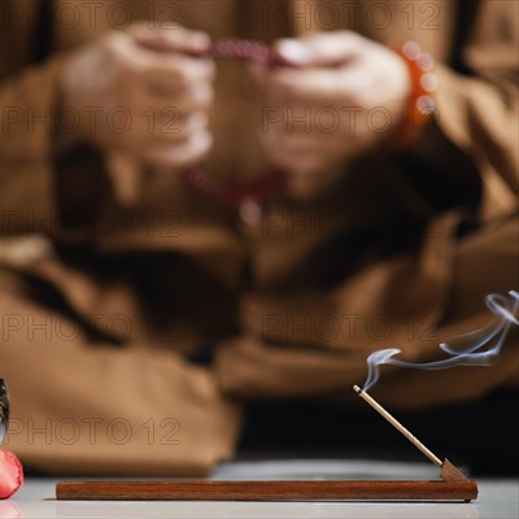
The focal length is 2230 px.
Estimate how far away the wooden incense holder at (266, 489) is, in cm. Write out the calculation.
Edge pixels: (56, 483), (475, 483)
Real size ≈ 22.3 cm
Apparent size = 475 - 56 = 419 px
Distance = focal length * real size / apparent size = 2230 * 22.3 / 419 = 118.7 cm
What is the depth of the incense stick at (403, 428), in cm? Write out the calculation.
Edge pixels: (353, 385), (442, 466)
Real size ≈ 6.3 cm
Apparent size = sqrt((442 - 353)^2 + (466 - 385)^2) = 120 px
Distance = focal length * real size / apparent size = 2230 * 6.3 / 120 = 117.1 cm
